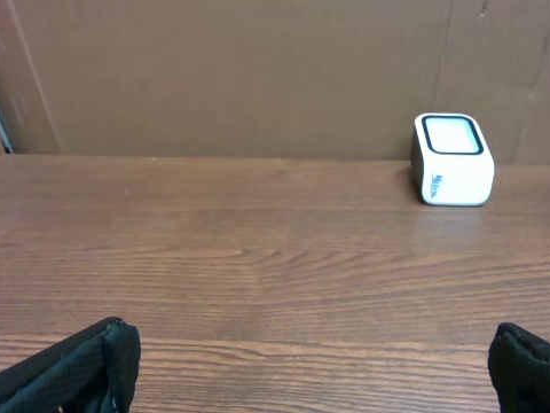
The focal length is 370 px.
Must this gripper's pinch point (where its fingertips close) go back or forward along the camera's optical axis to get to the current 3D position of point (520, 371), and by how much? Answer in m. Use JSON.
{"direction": "back", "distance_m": 0.017}

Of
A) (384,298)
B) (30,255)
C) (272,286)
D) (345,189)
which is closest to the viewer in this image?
(384,298)

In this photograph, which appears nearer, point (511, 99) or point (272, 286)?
point (272, 286)

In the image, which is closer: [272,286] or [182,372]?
[182,372]

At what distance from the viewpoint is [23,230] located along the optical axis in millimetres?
469

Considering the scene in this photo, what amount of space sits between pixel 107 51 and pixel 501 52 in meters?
0.609

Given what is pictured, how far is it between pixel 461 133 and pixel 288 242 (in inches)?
11.20

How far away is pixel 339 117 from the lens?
605mm

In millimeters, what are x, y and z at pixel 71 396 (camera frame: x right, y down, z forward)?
(-40, 38, 78)

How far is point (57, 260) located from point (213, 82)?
352 mm

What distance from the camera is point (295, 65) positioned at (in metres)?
0.577

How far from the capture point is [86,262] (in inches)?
16.10

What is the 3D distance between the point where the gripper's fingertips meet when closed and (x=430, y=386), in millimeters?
218

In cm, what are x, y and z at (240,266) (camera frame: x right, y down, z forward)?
(-3.5, 6.2, 38.9)

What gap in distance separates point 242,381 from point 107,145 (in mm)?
568

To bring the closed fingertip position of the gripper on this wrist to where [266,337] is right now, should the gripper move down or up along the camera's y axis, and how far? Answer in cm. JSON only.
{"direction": "down", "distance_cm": 7.4}

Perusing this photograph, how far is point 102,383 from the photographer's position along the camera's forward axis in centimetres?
8.8

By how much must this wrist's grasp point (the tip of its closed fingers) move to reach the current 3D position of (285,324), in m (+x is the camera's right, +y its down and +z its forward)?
(0.002, 0.067, 0.225)

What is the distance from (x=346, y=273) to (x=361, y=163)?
0.918ft

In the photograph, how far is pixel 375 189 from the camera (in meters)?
0.523

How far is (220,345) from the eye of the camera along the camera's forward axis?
303mm

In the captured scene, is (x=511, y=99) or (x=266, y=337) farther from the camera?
(x=511, y=99)

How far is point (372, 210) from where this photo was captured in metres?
0.473

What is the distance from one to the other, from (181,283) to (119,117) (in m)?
0.421

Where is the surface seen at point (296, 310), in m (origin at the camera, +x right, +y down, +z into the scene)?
(0.020, 0.093, 0.332)

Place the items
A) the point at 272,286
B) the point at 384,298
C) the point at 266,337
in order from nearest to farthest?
the point at 266,337, the point at 384,298, the point at 272,286

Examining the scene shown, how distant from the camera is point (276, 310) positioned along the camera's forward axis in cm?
33.3
